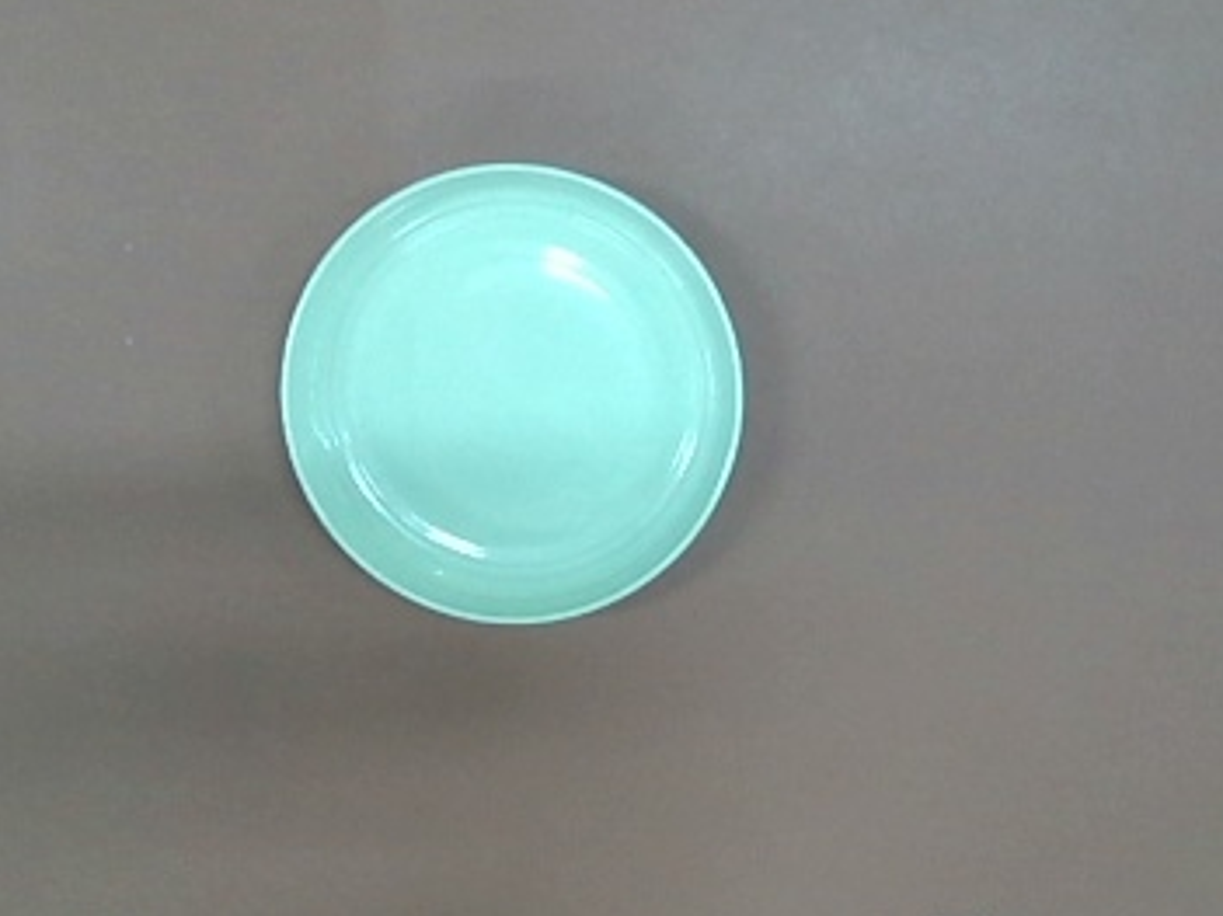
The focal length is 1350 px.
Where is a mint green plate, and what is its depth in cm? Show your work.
Pixel: (513, 391)
Opposite edges: (280, 395), (743, 395)
Apparent size = 743 - 280 = 463 px
True size ≈ 20.0 cm
Depth = focal length × true size / apparent size = 1350 × 20.0 / 463 = 58.3 cm
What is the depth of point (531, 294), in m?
0.593
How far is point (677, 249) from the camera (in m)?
0.570
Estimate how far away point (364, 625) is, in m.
0.622
